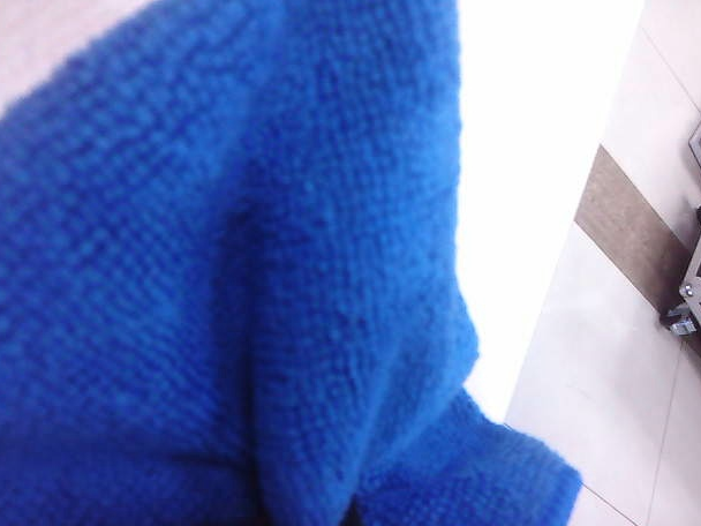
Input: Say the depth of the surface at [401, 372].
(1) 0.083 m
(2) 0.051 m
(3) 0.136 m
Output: 1
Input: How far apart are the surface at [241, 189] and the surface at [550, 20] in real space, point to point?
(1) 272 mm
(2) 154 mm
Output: 2
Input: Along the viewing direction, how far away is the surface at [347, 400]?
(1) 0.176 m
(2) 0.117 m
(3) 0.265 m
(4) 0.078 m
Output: 4
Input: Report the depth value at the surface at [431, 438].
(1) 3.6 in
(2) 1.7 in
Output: 1
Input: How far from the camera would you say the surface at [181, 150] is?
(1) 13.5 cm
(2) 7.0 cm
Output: 2
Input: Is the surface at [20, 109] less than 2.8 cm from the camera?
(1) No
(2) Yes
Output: 1
